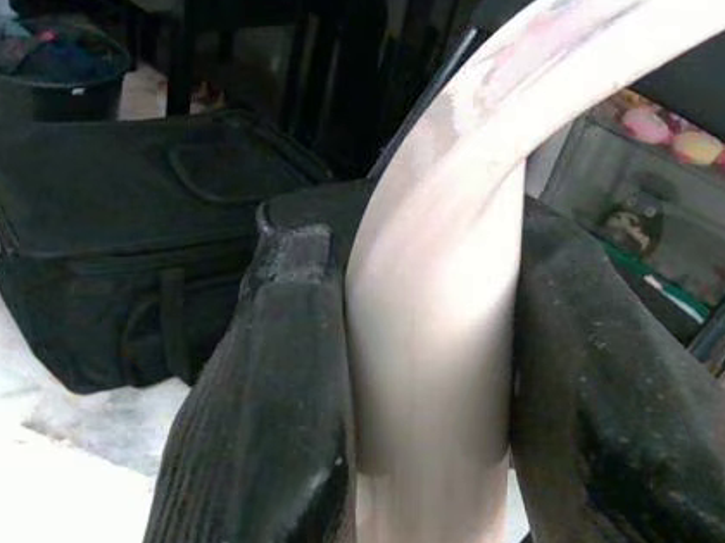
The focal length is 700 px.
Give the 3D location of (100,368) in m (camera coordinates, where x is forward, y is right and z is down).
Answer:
(0.933, -0.351, 0.129)

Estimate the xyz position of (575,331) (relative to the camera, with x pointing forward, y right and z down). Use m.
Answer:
(0.065, 0.020, 0.006)

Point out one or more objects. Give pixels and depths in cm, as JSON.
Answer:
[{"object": "black round bin", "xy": [38, 66], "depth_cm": 114.2}]

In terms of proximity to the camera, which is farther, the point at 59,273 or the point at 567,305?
the point at 59,273

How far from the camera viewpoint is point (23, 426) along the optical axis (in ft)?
2.949

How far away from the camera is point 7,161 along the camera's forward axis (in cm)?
92.5

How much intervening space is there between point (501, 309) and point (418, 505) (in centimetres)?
2.7

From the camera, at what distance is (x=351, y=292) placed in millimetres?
76

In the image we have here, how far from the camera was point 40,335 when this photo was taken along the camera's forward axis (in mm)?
946

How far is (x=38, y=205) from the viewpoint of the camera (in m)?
0.873

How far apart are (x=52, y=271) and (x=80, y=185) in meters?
0.143

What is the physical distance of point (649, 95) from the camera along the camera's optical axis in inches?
27.85

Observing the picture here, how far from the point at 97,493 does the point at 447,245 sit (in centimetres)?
89.9

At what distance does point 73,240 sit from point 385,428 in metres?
0.847

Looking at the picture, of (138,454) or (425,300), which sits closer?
(425,300)

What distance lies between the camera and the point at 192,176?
1.007 metres

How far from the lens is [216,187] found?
100.3 centimetres
